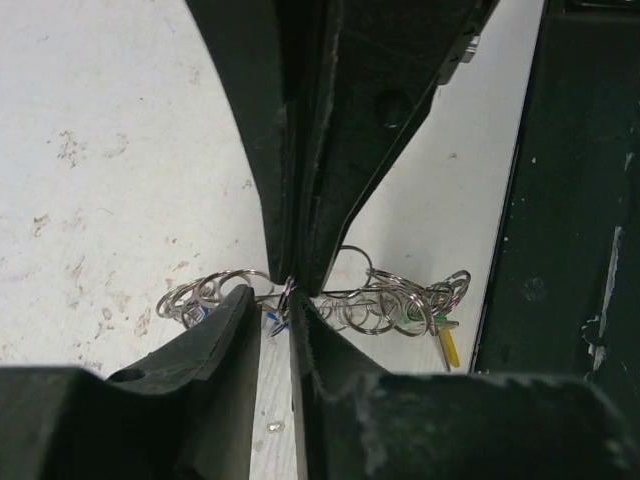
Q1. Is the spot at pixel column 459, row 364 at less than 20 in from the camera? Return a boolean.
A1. true

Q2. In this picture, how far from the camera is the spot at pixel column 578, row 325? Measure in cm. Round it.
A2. 27 cm

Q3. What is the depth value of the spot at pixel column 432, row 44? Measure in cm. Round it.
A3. 8 cm

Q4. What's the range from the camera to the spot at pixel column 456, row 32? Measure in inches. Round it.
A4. 3 in

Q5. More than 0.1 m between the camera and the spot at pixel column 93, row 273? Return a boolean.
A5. true

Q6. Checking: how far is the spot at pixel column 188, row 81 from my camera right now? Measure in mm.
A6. 359 mm

